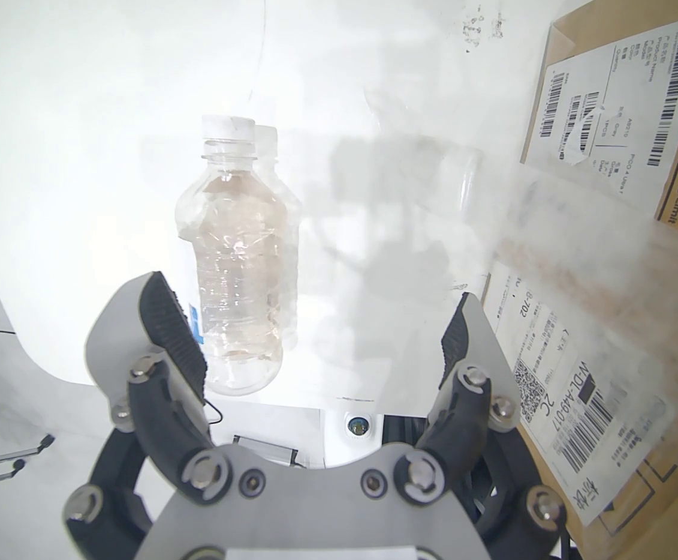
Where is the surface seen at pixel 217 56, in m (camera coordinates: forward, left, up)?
(0.167, 0.075, 0.139)

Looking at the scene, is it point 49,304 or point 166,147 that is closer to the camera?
point 166,147

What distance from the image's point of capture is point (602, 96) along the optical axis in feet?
0.409

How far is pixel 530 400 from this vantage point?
0.545 ft

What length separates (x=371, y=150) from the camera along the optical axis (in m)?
0.192

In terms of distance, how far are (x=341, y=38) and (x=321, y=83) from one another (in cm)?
2.6

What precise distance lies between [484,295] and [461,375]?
16.8 cm

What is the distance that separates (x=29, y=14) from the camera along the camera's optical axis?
5.82 inches

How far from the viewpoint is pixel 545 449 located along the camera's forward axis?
14.9cm

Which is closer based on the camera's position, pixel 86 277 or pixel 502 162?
pixel 502 162

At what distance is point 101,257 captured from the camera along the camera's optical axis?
0.223 metres

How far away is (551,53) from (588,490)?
22.6 centimetres

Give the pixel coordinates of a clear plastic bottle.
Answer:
(237, 274)

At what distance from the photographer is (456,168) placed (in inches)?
7.76

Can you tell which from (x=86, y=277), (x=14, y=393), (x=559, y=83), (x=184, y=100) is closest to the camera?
(x=559, y=83)

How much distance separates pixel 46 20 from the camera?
0.151 m

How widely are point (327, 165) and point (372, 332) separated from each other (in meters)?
0.141

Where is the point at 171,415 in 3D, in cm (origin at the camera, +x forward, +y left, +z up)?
(6.8, 4.2, -3.4)
